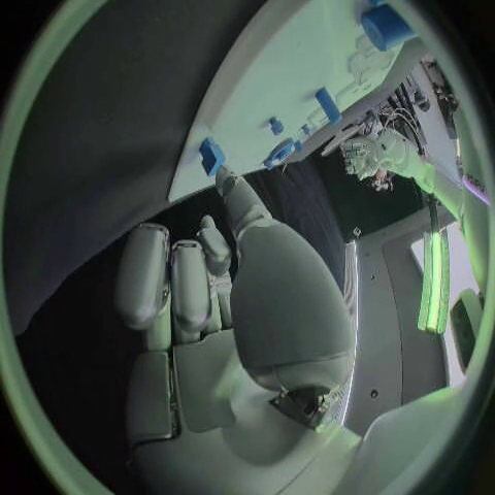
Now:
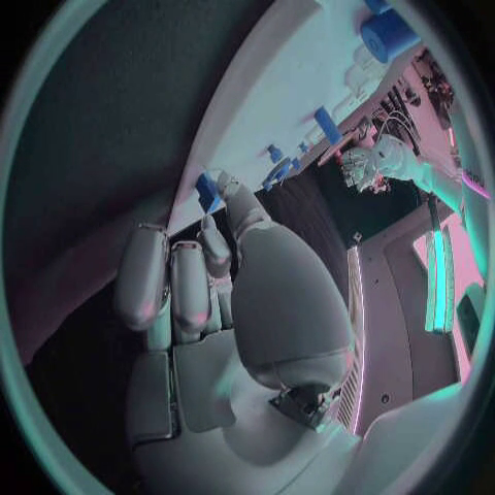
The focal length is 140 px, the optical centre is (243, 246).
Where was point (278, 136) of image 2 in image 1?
[281, 110]
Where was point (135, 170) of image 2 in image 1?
[144, 127]
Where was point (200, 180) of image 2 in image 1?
[204, 144]
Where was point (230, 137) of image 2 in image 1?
[234, 102]
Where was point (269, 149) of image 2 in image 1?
[271, 121]
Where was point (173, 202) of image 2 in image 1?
[175, 169]
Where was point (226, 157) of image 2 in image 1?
[229, 122]
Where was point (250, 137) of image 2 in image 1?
[252, 106]
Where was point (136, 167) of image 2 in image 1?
[146, 124]
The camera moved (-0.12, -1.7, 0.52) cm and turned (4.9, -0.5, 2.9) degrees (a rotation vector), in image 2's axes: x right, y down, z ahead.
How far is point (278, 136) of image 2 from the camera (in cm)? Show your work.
Same point in image 1: (281, 110)
Lens distortion: too large to triangulate
Estimated depth ≈ 12.3 cm
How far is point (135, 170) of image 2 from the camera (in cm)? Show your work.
Same point in image 1: (144, 127)
Lens distortion: too large to triangulate
Estimated depth ≈ 6.7 cm
